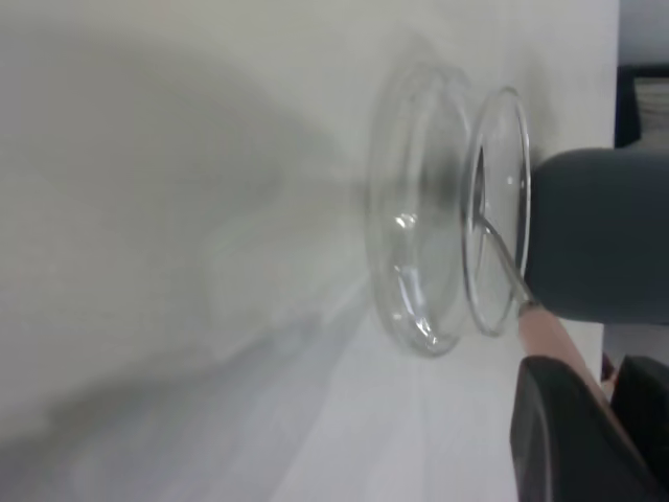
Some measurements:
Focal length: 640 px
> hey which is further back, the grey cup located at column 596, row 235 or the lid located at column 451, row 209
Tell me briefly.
The grey cup.
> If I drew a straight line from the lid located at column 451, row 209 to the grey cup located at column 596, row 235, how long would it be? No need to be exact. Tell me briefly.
Around 111 mm, point to point.
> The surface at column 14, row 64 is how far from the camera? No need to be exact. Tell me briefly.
Around 82 mm.
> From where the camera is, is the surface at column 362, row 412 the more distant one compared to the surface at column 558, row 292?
No
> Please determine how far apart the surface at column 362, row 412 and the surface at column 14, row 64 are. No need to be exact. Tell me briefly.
~130 mm
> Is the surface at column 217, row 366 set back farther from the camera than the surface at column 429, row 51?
No
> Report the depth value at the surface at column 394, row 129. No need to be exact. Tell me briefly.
Somewhere near 188 mm.
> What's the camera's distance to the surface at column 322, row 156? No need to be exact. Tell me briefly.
Close to 152 mm.
